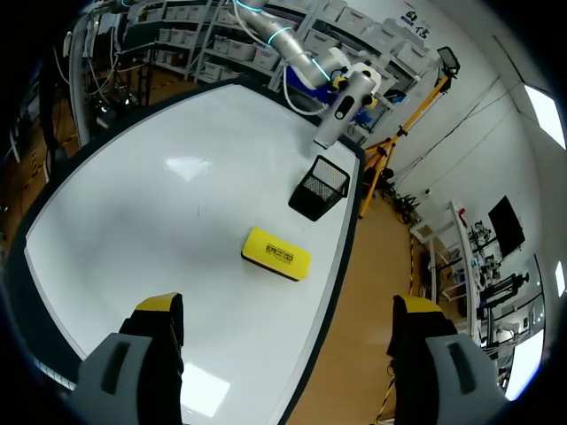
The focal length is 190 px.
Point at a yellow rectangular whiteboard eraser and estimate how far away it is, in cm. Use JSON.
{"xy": [270, 252], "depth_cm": 28.1}
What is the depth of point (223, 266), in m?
0.264
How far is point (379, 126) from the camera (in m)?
1.710
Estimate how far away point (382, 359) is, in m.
1.050
